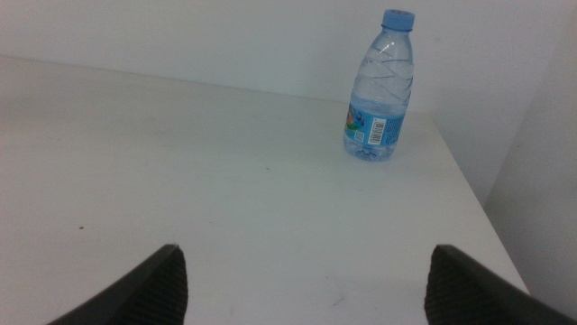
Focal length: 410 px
### Is the closest approach of the TCP's axis to the bottle within 4.2 cm?
nope

### What left-right and up-down translation of the end effector aligns it with the blue cap, leaving depth alone?
right: 10.4 cm and up: 6.3 cm

### How far ahead of the fingertips, along the approach axis, is the bottle?
34.5 cm

